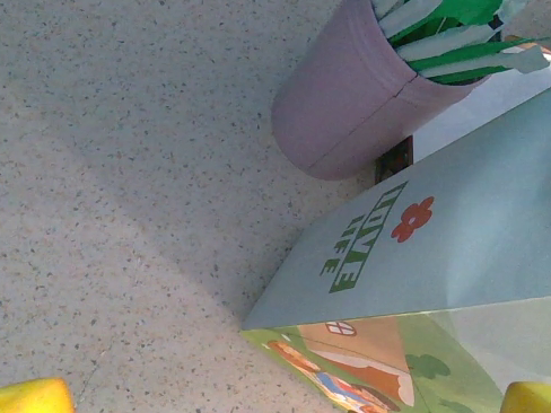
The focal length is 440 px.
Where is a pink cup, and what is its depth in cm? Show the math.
Location: (352, 99)
Edge pixels: (311, 48), (402, 139)
Span in the image = √((402 − 311)² + (139 − 48)²) = 129 px
True span ≈ 9.3 cm
Distance = focal length × true span ÷ span in the image = 440 × 9.3 ÷ 129 = 31.7 cm
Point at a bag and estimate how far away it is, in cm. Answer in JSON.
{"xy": [480, 272], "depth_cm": 12.6}
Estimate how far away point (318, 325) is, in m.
0.202
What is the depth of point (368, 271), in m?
0.188
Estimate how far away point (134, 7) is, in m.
0.365
